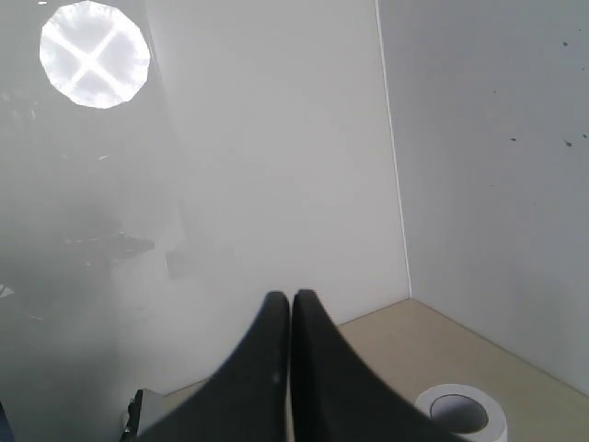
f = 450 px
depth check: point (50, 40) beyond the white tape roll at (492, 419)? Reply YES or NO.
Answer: YES
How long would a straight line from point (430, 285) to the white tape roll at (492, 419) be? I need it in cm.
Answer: Approximately 63.5 centimetres
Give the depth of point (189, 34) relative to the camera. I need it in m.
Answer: Approximately 0.782 metres
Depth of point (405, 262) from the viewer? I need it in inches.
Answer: Approximately 42.8 inches
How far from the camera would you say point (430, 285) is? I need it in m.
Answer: Approximately 1.040 metres
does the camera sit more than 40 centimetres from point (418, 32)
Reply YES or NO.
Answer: YES
